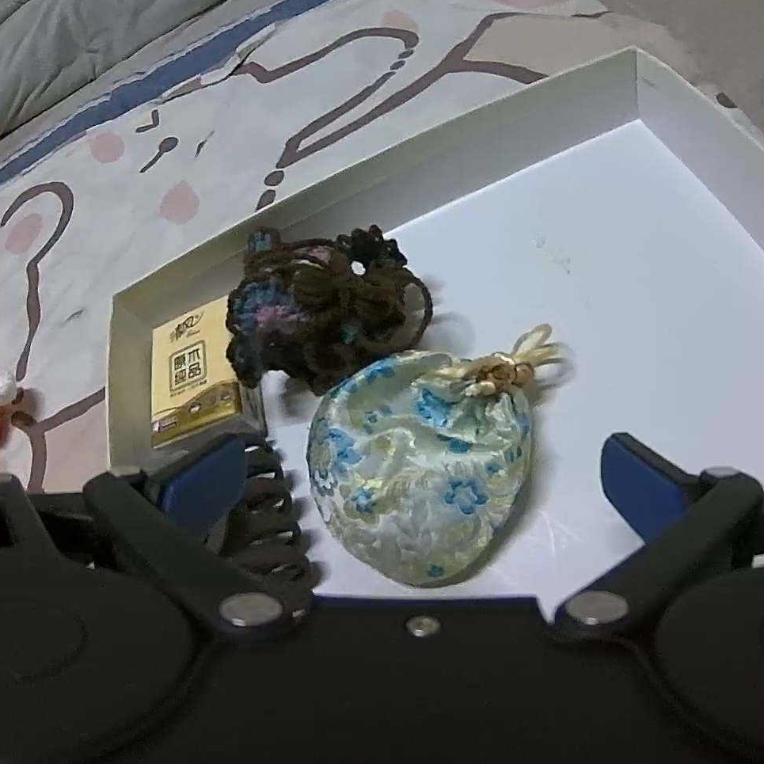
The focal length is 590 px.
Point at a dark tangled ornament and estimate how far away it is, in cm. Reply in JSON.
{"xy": [317, 310], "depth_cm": 23.7}
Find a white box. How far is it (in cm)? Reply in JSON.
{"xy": [602, 203], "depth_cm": 28.9}
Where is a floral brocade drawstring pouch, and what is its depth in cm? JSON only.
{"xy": [417, 457], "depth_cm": 21.0}
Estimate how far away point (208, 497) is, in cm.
11.2
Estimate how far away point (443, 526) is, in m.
0.199
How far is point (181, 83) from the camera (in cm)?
46.5
